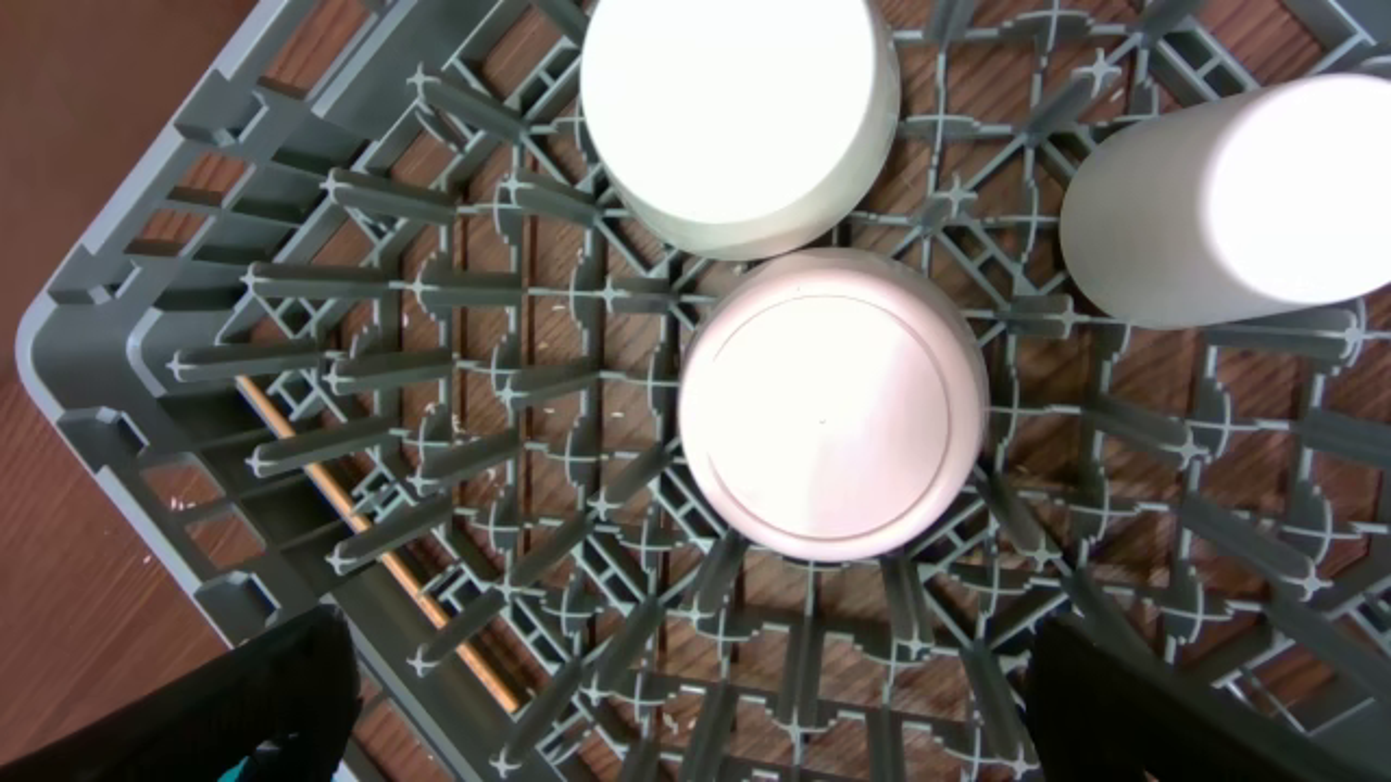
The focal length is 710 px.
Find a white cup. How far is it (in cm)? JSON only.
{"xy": [1229, 198], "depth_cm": 18.1}
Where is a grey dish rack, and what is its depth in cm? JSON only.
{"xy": [485, 422], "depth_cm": 36.0}
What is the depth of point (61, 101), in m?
0.33
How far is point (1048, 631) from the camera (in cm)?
9.1
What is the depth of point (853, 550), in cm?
23.6
